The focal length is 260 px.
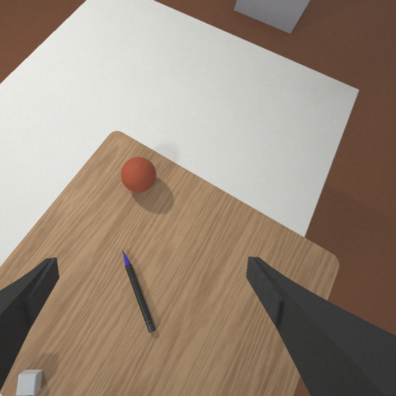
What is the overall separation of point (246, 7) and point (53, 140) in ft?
5.54

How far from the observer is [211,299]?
1.283 ft

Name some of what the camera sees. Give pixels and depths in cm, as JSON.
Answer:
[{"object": "ball", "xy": [138, 174], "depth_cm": 37.4}, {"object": "cube", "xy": [29, 382], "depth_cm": 28.3}, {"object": "pen", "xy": [138, 295], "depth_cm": 35.8}]

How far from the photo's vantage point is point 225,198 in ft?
1.48

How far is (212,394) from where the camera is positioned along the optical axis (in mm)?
350

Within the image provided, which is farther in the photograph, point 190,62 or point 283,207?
point 190,62

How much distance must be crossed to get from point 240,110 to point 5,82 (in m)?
0.46

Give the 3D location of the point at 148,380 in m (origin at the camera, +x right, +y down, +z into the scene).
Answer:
(-0.068, 0.241, 0.335)

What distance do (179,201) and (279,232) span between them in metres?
0.17

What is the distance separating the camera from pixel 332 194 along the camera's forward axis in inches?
52.90

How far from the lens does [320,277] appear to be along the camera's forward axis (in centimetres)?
44.1

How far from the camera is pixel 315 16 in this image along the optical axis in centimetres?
178.4

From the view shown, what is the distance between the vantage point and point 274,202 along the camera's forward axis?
0.47 metres

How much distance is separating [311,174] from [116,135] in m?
0.35

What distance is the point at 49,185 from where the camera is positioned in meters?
0.39

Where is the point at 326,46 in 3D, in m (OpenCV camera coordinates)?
(0.727, -0.894, 1.704)
